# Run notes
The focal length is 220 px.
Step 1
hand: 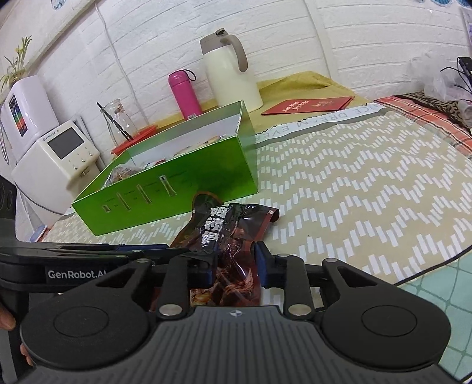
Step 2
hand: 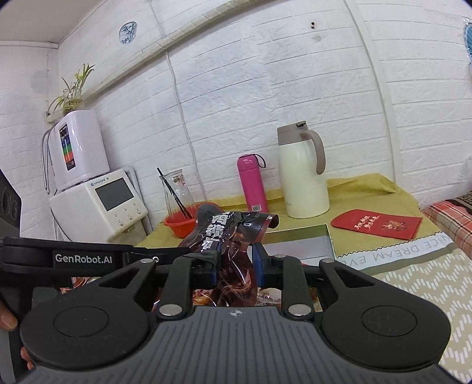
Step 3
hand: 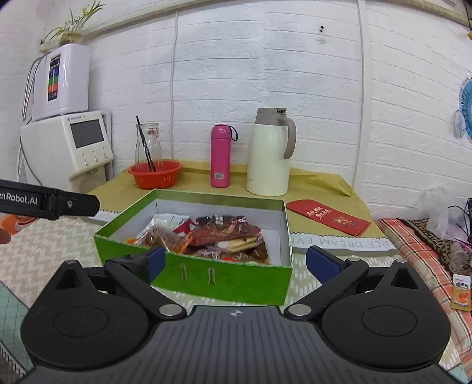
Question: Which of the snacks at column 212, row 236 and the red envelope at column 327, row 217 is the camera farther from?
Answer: It's the red envelope.

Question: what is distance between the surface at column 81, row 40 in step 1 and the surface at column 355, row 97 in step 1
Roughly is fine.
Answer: I get 0.97 m.

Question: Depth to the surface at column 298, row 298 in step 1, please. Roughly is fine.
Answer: Roughly 0.06 m from the viewpoint.

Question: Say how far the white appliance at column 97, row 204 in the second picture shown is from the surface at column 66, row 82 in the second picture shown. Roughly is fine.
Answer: It's about 0.74 m.

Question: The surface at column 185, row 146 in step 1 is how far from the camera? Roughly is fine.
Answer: 0.43 m, roughly.

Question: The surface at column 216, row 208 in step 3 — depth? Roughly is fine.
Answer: The depth is 0.45 m.

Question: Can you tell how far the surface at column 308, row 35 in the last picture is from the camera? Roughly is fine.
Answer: Depth: 0.57 m.

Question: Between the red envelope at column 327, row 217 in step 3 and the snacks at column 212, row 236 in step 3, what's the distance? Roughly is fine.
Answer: Just about 0.32 m.

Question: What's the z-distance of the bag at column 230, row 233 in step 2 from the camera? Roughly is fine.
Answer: It's about 0.16 m away.

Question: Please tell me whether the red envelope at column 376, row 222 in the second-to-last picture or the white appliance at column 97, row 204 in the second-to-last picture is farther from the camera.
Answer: Farther: the white appliance

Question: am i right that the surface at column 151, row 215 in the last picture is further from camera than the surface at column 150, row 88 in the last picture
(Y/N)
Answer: N

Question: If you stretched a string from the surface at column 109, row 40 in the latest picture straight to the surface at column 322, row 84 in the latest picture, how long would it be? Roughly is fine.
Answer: It comes to 0.88 m.

